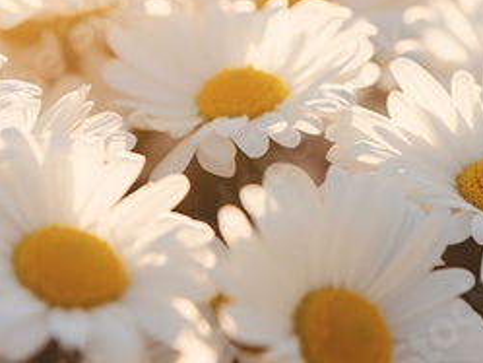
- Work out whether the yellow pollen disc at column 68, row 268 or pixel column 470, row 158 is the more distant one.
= pixel column 470, row 158
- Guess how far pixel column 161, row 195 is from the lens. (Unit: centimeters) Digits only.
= 24.7
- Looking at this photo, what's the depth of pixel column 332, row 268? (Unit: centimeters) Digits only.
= 25.0
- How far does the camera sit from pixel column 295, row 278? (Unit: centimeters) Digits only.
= 24.5
